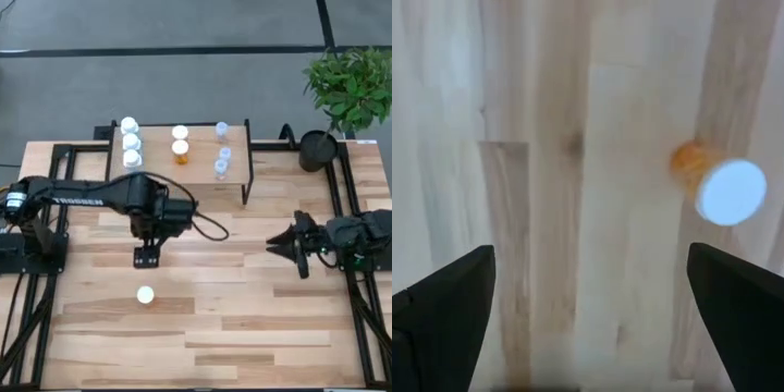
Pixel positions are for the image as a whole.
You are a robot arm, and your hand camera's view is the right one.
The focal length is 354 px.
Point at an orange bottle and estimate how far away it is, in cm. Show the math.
Pixel: (721, 188)
Opposite edges: (701, 215), (726, 156)
Size in the image = sqrt((726 - 701)^2 + (215 - 156)^2) = 64 px
Physical size: about 4.0 cm
Distance = focal length * physical size / size in the image = 354 * 4.0 / 64 = 22.1 cm
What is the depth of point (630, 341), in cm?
35.1
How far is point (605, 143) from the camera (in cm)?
27.8
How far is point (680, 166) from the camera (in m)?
0.27
